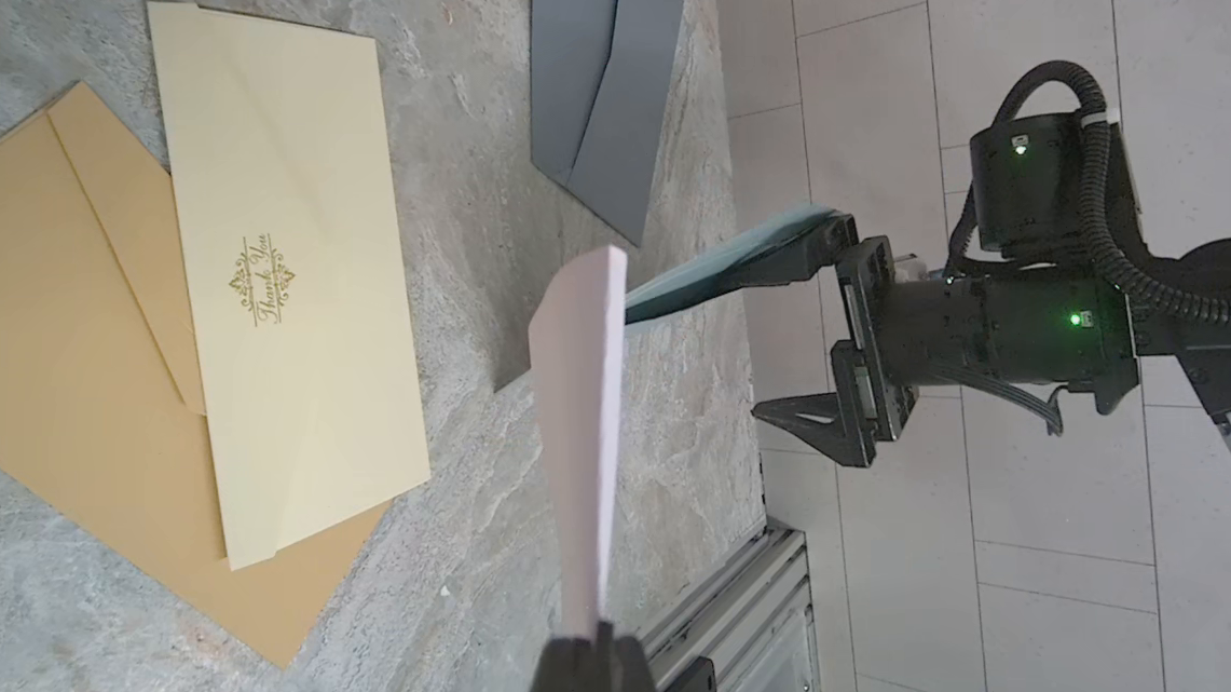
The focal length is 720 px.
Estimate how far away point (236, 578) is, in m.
0.305
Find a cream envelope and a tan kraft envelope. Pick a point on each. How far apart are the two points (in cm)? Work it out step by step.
Cream envelope: at (273, 96), depth ≈ 32.7 cm
Tan kraft envelope: at (7, 303), depth ≈ 24.9 cm
Offset in the image plane ≈ 9.9 cm
Depth offset = 32.7 − 24.9 = 7.8 cm
Distance = √(offset in the image plane² + depth offset²) = √(9.9² + 7.8²) = 12.6 cm
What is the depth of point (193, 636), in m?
0.291
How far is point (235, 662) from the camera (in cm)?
30.4
